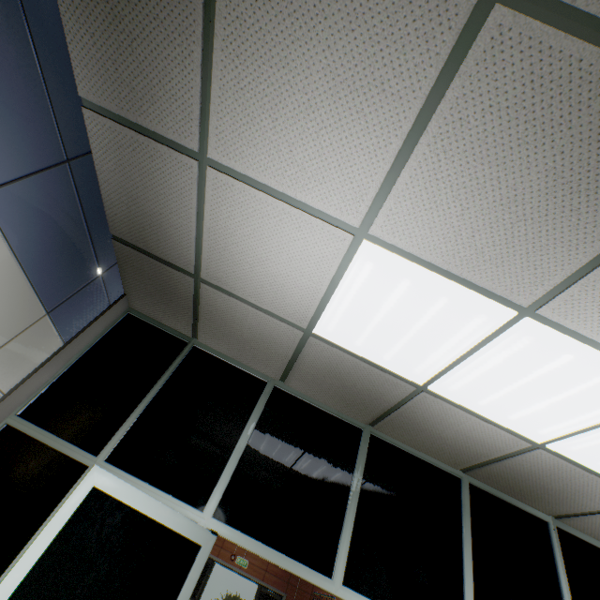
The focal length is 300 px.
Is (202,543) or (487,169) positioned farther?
(202,543)

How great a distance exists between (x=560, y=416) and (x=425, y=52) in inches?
93.3

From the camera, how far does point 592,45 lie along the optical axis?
97 cm

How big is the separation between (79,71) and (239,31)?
102 cm

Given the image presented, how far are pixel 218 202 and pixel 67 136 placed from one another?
3.08 ft

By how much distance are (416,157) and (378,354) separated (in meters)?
1.43

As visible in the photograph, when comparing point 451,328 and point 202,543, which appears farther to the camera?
point 202,543

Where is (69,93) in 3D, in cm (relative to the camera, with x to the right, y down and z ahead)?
(-128, -115, 167)

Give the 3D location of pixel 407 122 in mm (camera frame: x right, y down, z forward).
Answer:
(454, -751, 1269)

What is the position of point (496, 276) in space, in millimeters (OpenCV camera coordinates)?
(1029, -125, 1571)

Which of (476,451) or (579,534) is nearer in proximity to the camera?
(476,451)

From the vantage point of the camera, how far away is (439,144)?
128cm

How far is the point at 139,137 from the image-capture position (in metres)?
1.77

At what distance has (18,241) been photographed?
5.83 ft

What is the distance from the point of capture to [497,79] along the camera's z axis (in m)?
1.09

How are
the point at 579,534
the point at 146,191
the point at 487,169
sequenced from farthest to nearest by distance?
the point at 579,534 > the point at 146,191 > the point at 487,169

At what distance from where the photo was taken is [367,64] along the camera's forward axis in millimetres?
1189

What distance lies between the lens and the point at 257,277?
7.22ft

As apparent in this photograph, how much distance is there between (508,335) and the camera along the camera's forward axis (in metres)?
1.78

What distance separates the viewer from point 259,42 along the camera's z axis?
4.15ft

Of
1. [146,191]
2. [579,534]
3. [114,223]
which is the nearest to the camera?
[146,191]

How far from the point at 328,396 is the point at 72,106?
2.86 m

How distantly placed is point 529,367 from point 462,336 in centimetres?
45
